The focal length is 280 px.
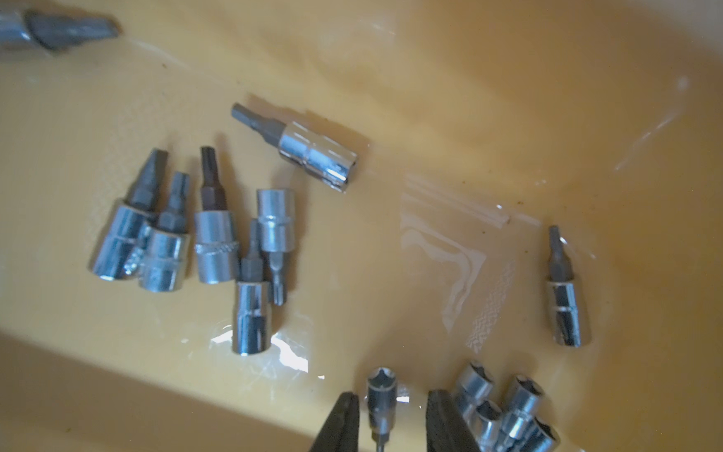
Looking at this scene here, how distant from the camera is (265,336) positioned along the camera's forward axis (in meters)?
0.091

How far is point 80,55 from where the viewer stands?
0.086 metres

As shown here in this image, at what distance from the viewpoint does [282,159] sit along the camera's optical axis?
0.303 feet

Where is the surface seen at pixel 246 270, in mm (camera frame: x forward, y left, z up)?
(90, 37, -14)

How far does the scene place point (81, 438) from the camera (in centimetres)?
10.1

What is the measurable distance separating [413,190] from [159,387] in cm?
11.4

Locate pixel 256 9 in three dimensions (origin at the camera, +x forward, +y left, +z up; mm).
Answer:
(83, 30, 58)

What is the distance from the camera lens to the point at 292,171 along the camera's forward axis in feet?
0.306

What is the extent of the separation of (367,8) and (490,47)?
0.117 feet

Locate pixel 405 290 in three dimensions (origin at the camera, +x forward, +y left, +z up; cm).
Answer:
(10.0, -1.6, -2.2)

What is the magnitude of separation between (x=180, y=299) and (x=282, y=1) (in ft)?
0.309

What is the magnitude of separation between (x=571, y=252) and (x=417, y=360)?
0.221 feet

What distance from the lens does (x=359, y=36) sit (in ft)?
0.272

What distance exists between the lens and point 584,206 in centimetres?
9.6

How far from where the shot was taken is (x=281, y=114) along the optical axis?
9.1 cm

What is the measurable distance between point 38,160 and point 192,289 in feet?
0.191

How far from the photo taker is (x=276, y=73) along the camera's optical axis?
0.089 meters

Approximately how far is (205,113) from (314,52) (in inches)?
1.52
